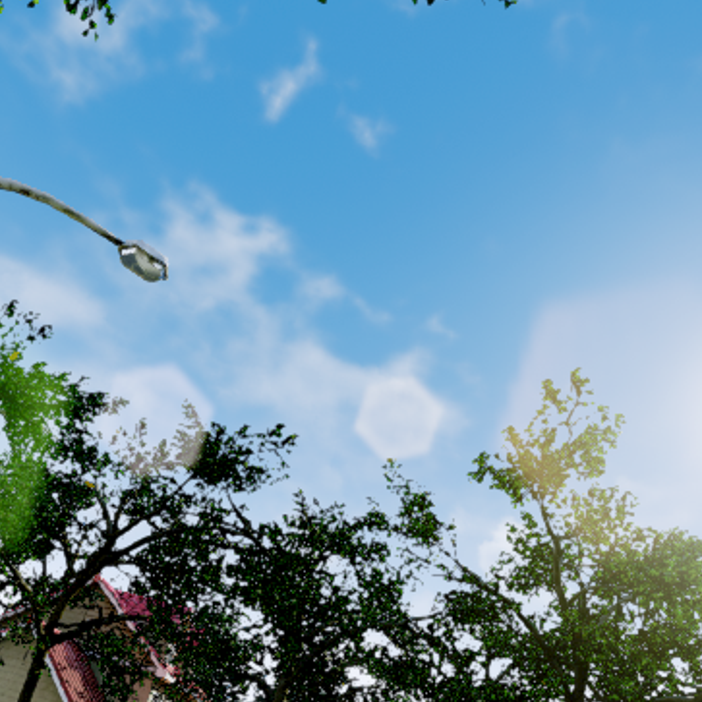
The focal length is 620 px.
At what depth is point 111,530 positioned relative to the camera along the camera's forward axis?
70.6ft

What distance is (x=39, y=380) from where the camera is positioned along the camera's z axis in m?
32.4

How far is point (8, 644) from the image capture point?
2079cm

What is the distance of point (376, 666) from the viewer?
77.5ft

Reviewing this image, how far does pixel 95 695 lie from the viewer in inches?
900

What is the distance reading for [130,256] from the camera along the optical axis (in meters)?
6.61

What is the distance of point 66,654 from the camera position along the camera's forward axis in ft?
73.9
